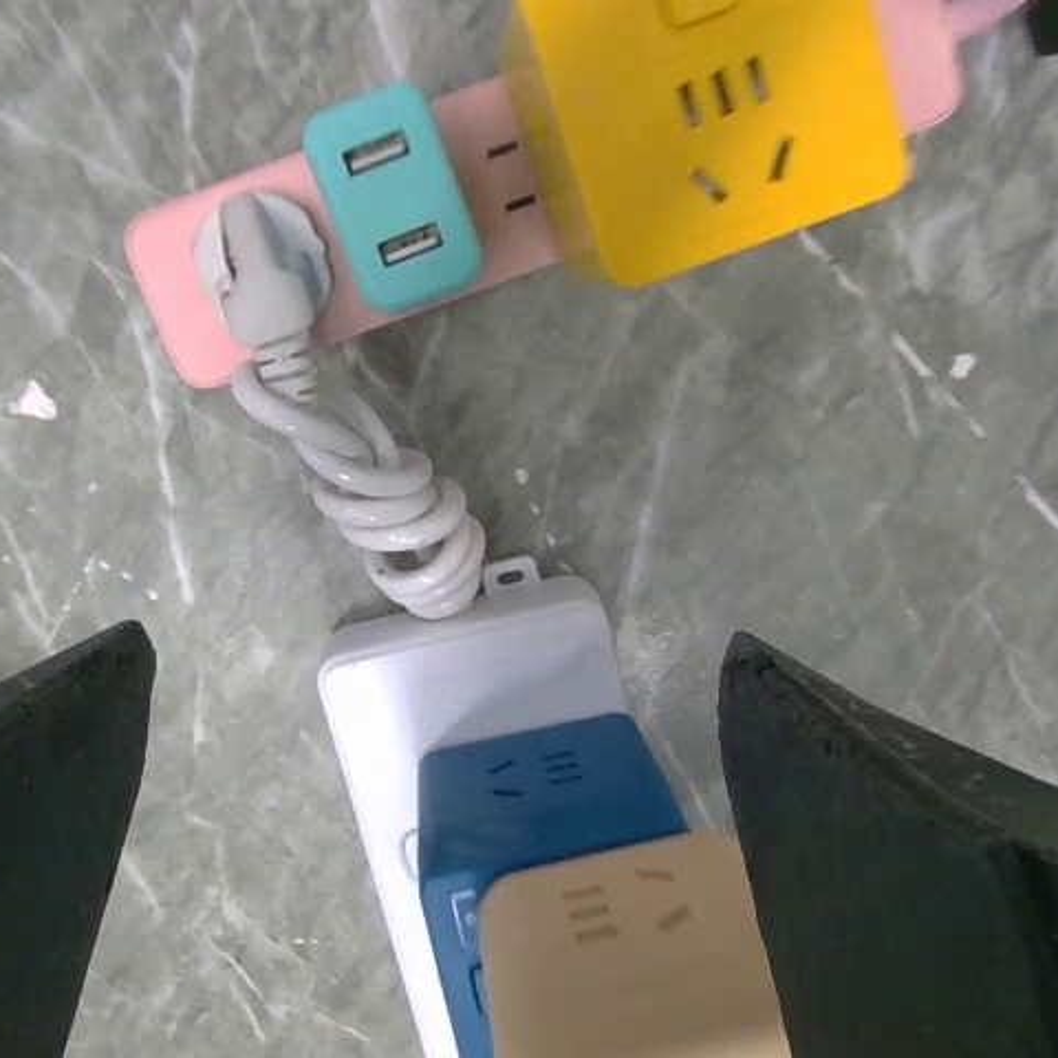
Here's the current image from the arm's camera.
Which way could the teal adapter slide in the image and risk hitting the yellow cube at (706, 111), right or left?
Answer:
Right.
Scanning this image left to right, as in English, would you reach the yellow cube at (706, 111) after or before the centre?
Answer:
After.
